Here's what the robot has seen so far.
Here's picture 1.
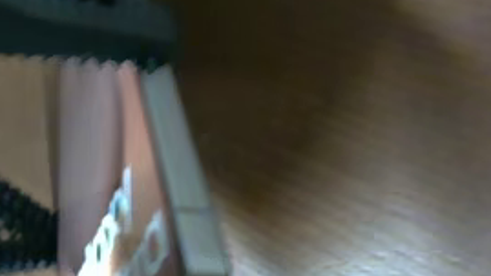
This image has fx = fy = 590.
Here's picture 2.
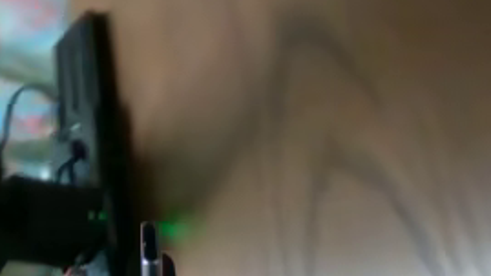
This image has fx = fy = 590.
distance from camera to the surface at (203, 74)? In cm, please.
41.4
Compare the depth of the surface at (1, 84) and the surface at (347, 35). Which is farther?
surface at (1, 84)
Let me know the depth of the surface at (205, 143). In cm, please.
39.6
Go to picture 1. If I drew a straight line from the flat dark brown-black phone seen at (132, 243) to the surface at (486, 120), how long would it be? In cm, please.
11.0
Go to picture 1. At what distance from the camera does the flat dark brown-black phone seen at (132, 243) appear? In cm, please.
11.3
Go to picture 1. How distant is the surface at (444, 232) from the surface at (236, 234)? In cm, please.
6.3
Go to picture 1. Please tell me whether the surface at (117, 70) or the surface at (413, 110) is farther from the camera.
surface at (413, 110)
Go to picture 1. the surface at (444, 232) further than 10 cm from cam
Yes
